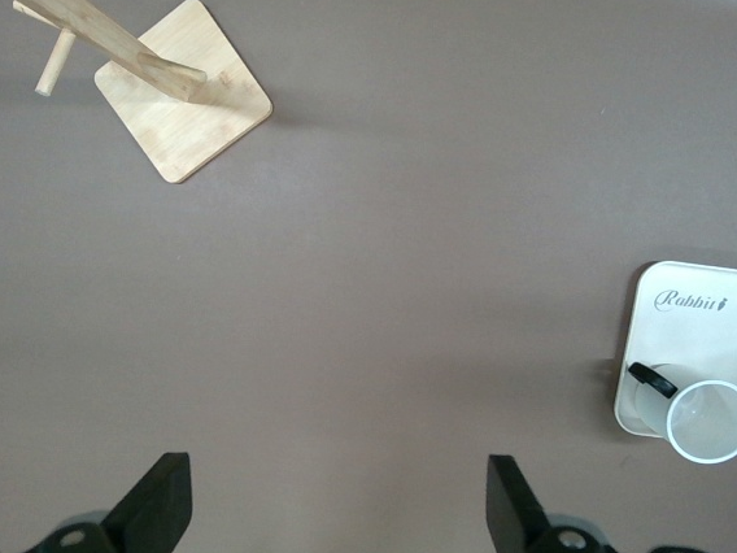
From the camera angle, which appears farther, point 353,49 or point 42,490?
point 42,490

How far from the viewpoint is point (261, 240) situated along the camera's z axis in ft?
2.049

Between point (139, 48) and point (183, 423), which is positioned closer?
point (139, 48)

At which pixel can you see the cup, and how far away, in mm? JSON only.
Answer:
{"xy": [711, 419], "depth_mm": 591}

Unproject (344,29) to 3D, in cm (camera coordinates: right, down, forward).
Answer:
(-2.8, -29.2, 60.2)

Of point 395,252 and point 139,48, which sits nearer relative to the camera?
point 139,48

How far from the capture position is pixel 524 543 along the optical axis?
112 mm

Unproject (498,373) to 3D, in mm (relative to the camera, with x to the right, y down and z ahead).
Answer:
(164, 122, 628)

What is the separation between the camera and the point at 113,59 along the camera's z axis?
1.486ft

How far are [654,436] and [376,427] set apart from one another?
353 mm

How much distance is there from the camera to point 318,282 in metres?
0.626

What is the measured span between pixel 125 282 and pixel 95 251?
0.054m

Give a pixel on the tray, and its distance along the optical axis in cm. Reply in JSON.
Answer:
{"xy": [697, 317], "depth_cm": 61.3}

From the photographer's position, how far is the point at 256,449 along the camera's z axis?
646 millimetres

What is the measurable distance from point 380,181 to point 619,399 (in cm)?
39.9

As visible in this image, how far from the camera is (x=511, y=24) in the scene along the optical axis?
1.953 feet

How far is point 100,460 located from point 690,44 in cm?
89.6

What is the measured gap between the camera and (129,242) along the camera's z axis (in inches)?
24.79

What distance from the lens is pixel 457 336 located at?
2.055 feet
